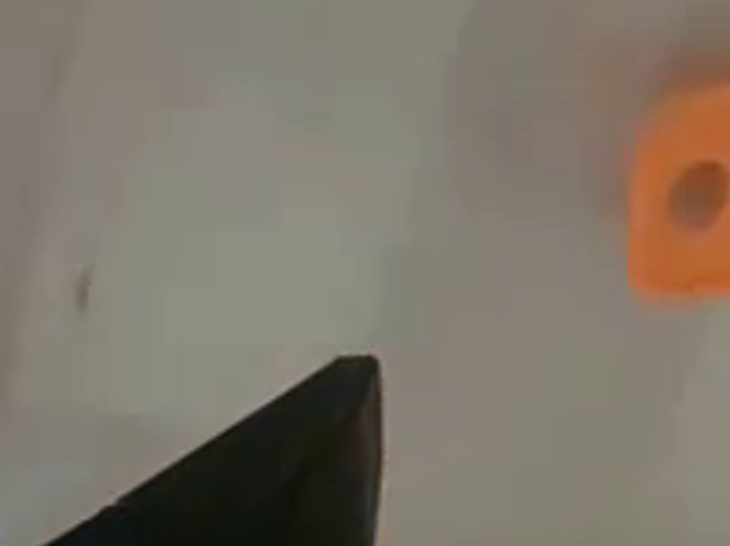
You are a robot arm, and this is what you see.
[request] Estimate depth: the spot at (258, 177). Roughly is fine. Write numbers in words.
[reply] one hundred fifty-eight millimetres
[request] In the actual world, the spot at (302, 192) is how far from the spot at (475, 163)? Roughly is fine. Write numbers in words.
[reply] twenty-three millimetres
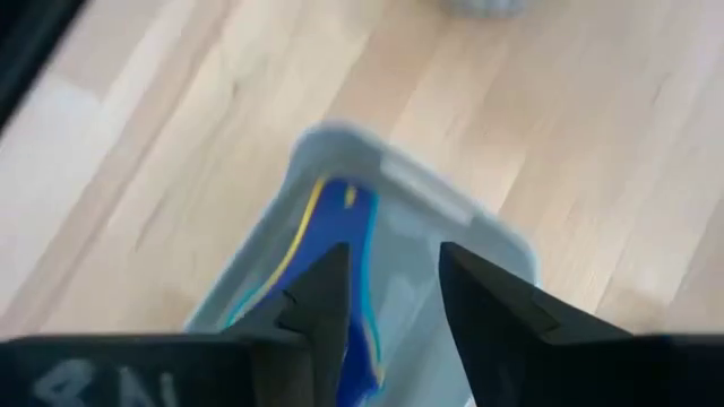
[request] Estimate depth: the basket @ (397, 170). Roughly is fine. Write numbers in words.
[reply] one hundred eighty-nine millimetres
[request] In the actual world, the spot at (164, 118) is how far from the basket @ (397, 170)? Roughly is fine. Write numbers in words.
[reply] one hundred seventy-four millimetres
